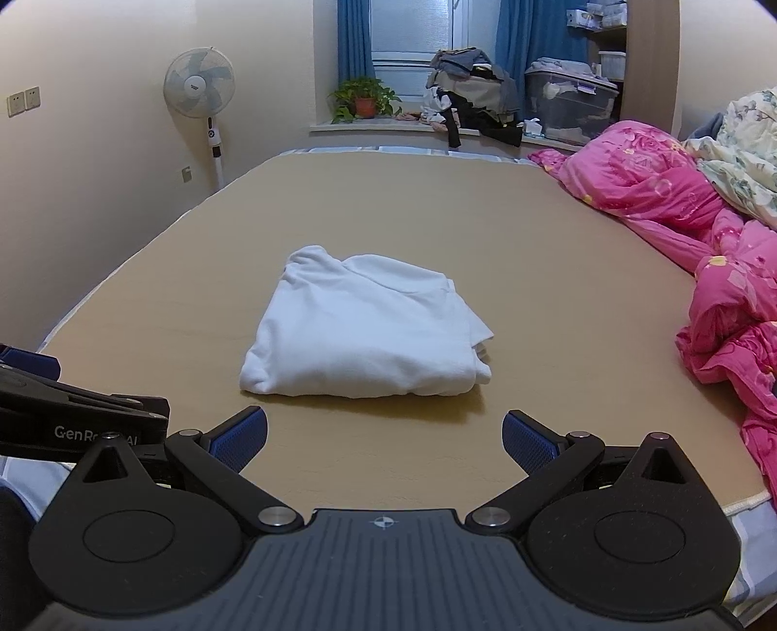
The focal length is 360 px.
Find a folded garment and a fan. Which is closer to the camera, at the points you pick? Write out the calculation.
Folded garment: at (369, 335), depth ≈ 38.8 cm
Fan: at (200, 88), depth ≈ 152.0 cm
Depths: 38.8 < 152.0
Closer: folded garment
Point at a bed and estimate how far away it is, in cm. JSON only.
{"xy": [559, 272], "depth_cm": 66.6}
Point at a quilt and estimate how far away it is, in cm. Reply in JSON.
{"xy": [680, 204], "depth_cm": 79.4}
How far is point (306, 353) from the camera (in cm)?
37.6
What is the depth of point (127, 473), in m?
0.06
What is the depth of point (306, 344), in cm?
38.2
